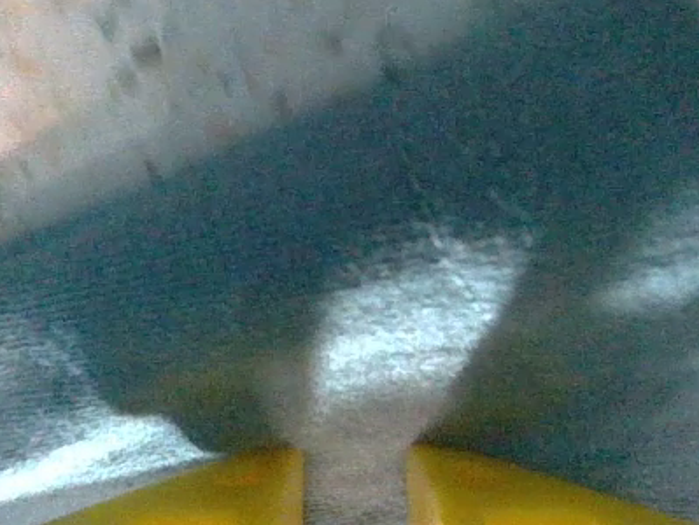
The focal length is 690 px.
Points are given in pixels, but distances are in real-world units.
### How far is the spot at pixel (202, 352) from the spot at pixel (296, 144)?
My estimate is 31 mm.

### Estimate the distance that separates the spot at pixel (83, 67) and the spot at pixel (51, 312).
Just about 31 mm.

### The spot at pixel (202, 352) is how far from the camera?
That's 81 mm.

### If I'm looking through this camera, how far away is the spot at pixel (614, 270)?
It's roughly 71 mm from the lens.

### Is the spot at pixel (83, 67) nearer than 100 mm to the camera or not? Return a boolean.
True

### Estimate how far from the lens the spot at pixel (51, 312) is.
It's about 78 mm away.

